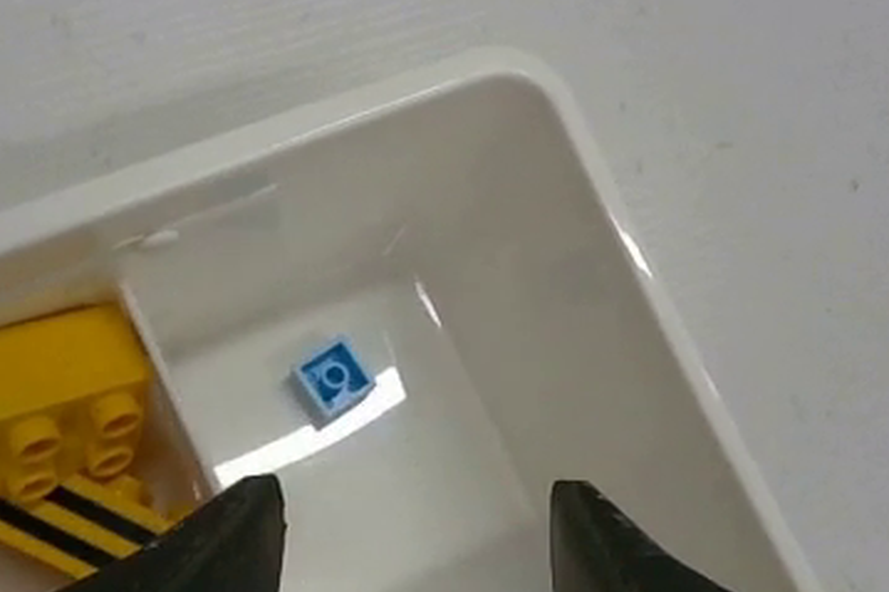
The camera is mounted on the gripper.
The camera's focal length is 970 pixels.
> Once the photo is flipped left to right, which side of the frame holds the yellow bricks at [53, 419], left or right?
right
> Turning the camera which way, left or right, would succeed in moving the yellow bricks at [53, 419] toward the centre of the frame?
left
